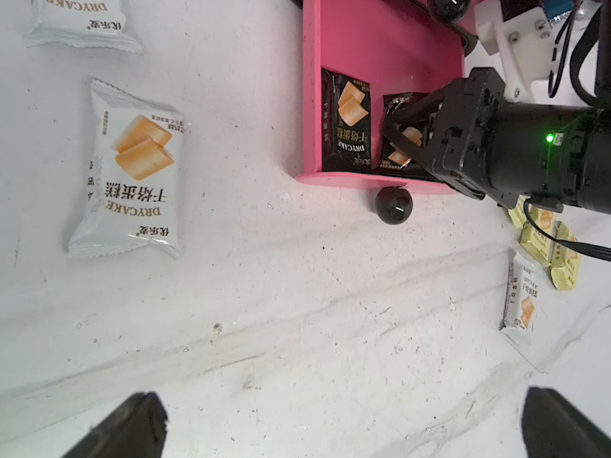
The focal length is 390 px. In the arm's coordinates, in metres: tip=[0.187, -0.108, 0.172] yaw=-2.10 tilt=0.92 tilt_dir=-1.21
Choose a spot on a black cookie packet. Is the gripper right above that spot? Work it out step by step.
Black cookie packet: at (398, 120)
Spot straight below the gripper: (144, 328)
Gap right in the image ≈ 0.147 m
Gap up in the image ≈ 0.129 m
Image right, in the arm's axes = (cos(yaw), sin(yaw)) = (cos(-2.10), sin(-2.10)) = (-0.505, -0.863)
Image up, in the arm's axes = (-sin(yaw), cos(yaw)) = (0.863, -0.505)
Move = gap right · image right + gap up · image up = 0.147 · (-0.505, -0.863) + 0.129 · (0.863, -0.505) = (0.037, -0.192) m
New position = tip + move = (0.187, -0.108) + (0.037, -0.192) = (0.224, -0.300) m
Length of the move = √(0.037² + (-0.192)²) = 0.196 m
Lined up (within 0.02 m)? 0.196 ≥ 0.02, so no
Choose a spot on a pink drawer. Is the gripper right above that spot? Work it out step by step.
Pink drawer: at (359, 36)
Spot straight below the gripper: (144, 328)
Gap right in the image ≈ 0.132 m
Gap up in the image ≈ 0.196 m
Image right, in the arm's axes = (cos(yaw), sin(yaw)) = (cos(-2.10), sin(-2.10)) = (-0.505, -0.863)
Image up, in the arm's axes = (-sin(yaw), cos(yaw)) = (0.863, -0.505)
Move = gap right · image right + gap up · image up = 0.132 · (-0.505, -0.863) + 0.196 · (0.863, -0.505) = (0.102, -0.213) m
New position = tip + move = (0.187, -0.108) + (0.102, -0.213) = (0.289, -0.321) m
Length of the move = √(0.102² + (-0.213)²) = 0.236 m
Lined up (within 0.02 m)? 0.236 ≥ 0.02, so no
